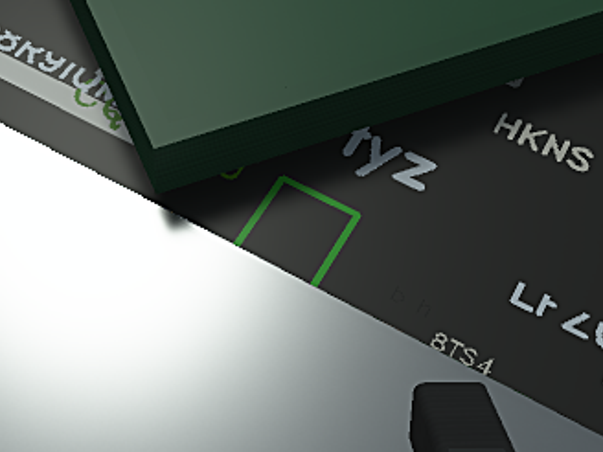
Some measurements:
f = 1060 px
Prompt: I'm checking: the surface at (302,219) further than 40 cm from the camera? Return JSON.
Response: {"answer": false}

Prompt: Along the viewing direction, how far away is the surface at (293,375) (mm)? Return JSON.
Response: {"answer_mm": 259}

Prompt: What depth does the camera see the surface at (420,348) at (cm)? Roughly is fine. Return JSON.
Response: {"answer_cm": 27}

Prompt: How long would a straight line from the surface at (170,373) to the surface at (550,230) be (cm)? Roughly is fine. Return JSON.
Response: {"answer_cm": 11}

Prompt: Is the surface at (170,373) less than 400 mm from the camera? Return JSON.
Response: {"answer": true}

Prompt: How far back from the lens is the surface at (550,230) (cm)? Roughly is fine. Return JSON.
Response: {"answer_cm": 29}

